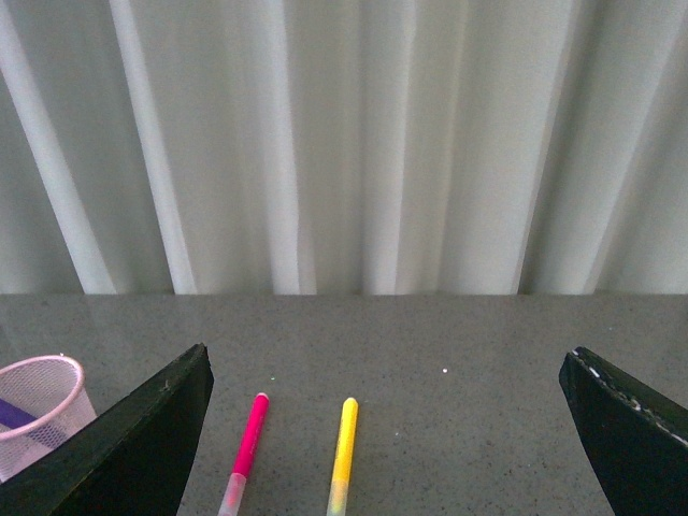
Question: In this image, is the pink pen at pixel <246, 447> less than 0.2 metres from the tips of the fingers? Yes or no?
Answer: No

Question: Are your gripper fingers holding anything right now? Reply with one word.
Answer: No

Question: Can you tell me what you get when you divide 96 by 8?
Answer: It's twelve.

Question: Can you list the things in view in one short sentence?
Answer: I can see a mesh cup with something purple inside, a pink marker-like stick, a yellow marker-like stick, a grey surface, a pale curtain and my two dark gripper fingers.

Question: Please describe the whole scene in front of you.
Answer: I'm looking at a dark grey speckled surface with a pale pleated curtain behind it. Two slim, marker-like sticks, one pink and one yellow, lie between my black gripper fingers. A pale mesh cup lies on its side at the left with something purple inside.

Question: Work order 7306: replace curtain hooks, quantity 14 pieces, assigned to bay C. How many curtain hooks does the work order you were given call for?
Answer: It calls for 14 pieces.

